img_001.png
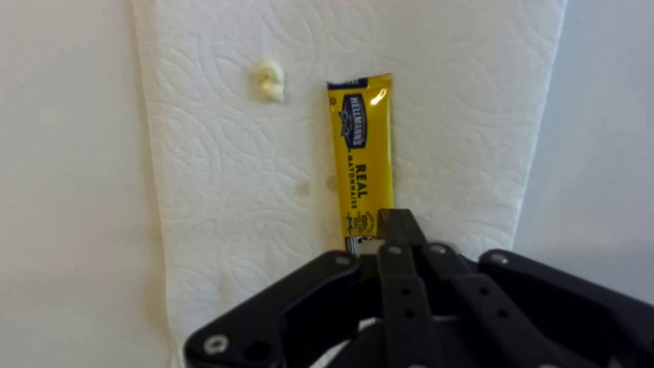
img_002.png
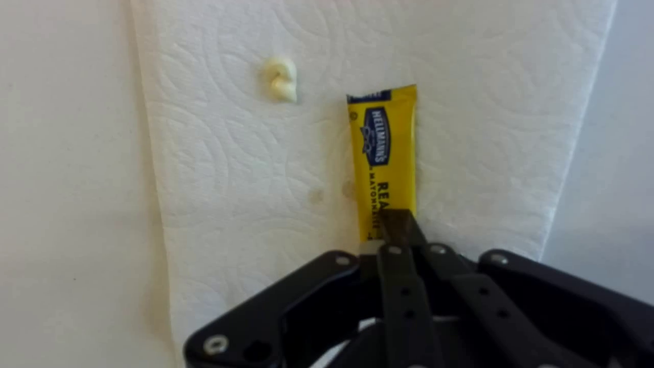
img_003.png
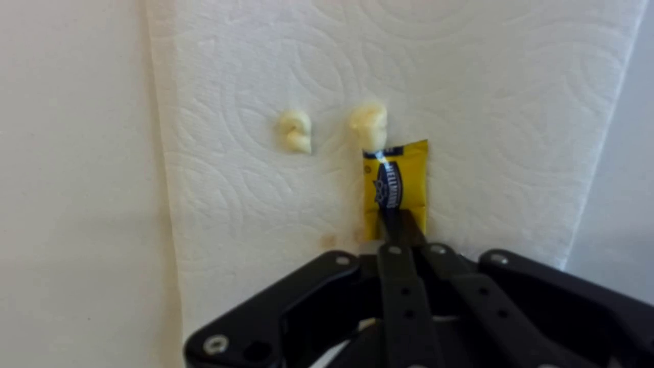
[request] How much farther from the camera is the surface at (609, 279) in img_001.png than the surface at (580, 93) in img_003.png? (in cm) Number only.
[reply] 6.5
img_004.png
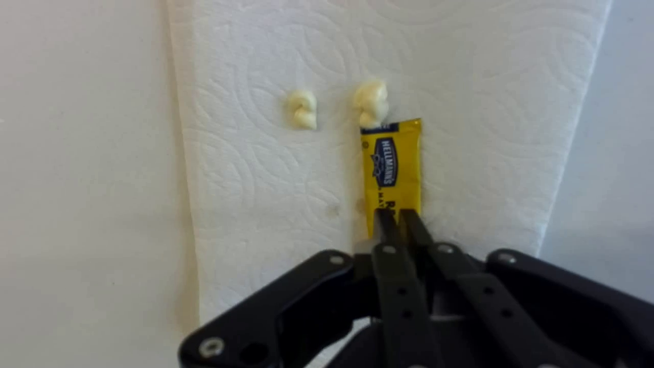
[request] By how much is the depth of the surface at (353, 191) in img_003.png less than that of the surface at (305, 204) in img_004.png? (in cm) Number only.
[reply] 2.6
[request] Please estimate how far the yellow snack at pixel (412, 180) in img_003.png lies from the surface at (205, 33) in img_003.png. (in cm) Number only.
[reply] 10.4
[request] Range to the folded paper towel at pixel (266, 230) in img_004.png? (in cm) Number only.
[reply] 20.1
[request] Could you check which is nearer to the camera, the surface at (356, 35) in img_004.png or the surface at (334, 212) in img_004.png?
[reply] surface at (356, 35) in img_004.png
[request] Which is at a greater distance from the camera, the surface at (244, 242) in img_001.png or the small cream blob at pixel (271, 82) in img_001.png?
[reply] surface at (244, 242) in img_001.png
